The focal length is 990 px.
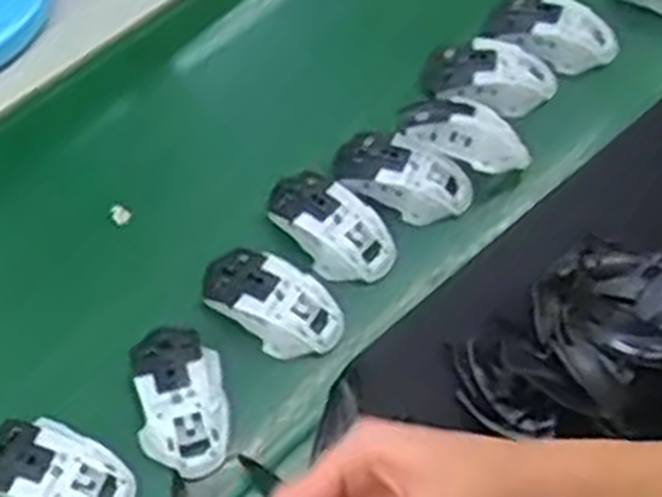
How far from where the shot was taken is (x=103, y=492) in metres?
0.698

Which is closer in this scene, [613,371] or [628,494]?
[628,494]

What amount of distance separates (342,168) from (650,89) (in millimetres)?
442

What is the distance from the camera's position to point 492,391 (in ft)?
2.446

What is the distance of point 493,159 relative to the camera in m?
0.841

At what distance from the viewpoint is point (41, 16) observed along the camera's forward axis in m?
0.931

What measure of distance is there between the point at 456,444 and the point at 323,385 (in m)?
0.304

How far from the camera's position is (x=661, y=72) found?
1.079 m

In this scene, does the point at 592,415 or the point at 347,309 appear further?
the point at 347,309

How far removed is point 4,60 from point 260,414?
425mm

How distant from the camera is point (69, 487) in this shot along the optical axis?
687 millimetres

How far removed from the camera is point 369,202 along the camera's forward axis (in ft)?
2.785

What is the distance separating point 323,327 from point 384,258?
8.5cm

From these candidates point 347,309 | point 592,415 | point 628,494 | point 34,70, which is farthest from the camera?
point 34,70

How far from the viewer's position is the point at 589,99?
3.686 ft

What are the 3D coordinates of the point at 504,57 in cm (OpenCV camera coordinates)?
(15.7, -17.4, 90.4)

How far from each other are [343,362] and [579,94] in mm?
519

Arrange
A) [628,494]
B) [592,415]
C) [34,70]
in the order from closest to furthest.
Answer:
[628,494] < [592,415] < [34,70]

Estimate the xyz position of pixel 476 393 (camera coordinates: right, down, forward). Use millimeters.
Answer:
(107, 106, 723)

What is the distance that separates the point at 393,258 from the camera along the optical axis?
0.820m

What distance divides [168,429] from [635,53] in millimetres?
649

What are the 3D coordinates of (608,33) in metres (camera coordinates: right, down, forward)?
(0.267, -0.207, 0.959)
